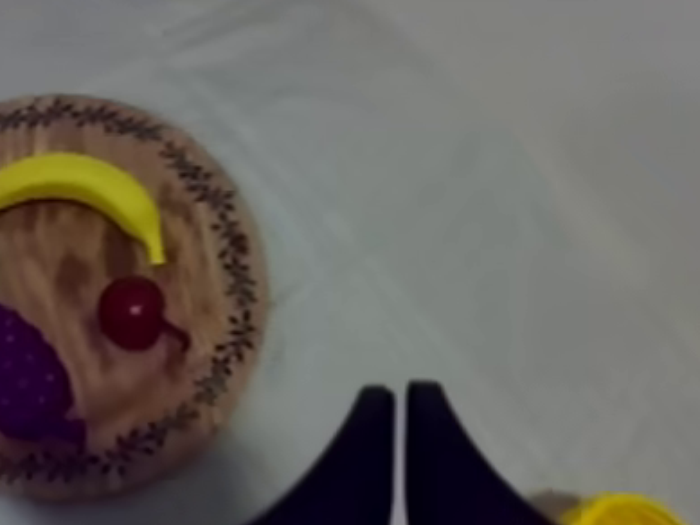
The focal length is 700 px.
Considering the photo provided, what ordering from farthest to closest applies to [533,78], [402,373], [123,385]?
1. [533,78]
2. [402,373]
3. [123,385]

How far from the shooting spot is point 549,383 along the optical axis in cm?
52.5

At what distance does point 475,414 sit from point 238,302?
189mm

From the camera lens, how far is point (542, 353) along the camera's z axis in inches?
21.07

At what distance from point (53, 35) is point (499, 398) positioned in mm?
464

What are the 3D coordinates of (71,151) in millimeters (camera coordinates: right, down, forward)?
(-204, -78, 477)

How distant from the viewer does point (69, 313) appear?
43.7 centimetres

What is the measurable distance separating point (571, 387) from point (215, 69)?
38.6 cm

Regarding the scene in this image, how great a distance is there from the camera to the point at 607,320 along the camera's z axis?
56.3 cm

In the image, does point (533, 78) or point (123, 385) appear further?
point (533, 78)

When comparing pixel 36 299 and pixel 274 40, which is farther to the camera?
pixel 274 40

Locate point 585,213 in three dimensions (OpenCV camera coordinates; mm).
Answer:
(210, -44, 601)

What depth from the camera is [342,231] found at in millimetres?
529

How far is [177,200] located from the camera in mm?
489

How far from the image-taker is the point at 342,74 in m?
0.585

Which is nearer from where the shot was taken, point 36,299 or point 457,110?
point 36,299

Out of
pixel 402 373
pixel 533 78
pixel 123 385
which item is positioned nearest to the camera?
pixel 123 385

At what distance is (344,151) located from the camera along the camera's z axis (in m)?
0.556

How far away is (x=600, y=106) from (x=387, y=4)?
22.4 centimetres

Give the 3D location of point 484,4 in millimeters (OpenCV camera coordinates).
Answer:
(114, -225, 571)

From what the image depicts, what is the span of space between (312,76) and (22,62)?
0.246 metres

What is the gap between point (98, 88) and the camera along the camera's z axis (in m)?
0.518

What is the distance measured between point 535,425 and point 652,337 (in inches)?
5.87
